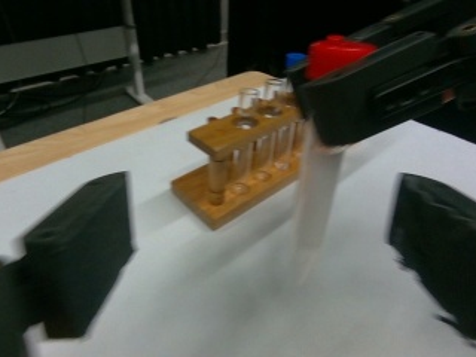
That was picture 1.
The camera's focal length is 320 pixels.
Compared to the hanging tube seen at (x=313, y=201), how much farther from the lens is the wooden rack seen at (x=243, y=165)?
The wooden rack seen at (x=243, y=165) sits 15.2 cm further back.

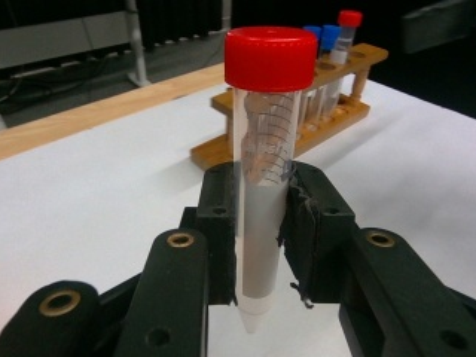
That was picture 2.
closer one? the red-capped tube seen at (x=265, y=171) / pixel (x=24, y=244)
The red-capped tube seen at (x=265, y=171), by the look of it.

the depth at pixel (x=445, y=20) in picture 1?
Roughly 12.9 cm.

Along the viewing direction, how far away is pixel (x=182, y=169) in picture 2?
Maybe 32.9 cm.

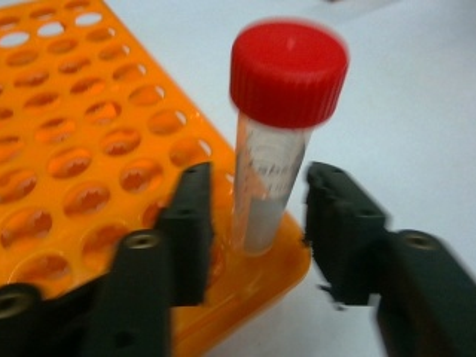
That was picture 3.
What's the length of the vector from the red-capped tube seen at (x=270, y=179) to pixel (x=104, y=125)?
Around 10.2 cm.

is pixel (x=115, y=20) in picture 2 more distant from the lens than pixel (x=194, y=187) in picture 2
yep

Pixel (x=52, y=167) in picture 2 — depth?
The depth is 32.0 cm.

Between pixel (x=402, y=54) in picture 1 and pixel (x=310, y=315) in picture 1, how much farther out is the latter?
Close to 13.5 cm.

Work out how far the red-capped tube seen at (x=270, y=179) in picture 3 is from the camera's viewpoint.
Roughly 7.5 cm.

